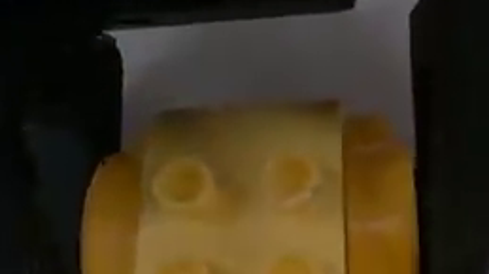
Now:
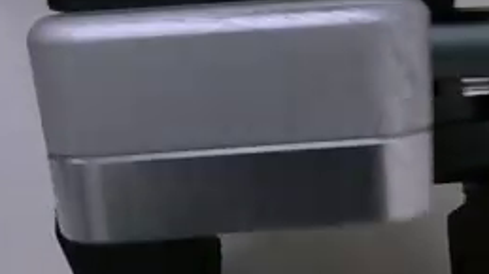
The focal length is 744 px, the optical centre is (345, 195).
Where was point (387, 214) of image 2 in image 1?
moved
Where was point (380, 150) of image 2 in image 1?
moved
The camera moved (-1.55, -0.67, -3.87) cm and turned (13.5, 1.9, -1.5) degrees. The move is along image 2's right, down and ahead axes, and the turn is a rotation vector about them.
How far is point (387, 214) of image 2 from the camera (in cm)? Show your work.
Same point in image 1: it moved, so can't triangulate
Depth ≈ 10.2 cm
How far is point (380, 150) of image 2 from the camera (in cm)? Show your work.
Same point in image 1: it moved, so can't triangulate
Depth ≈ 10.0 cm
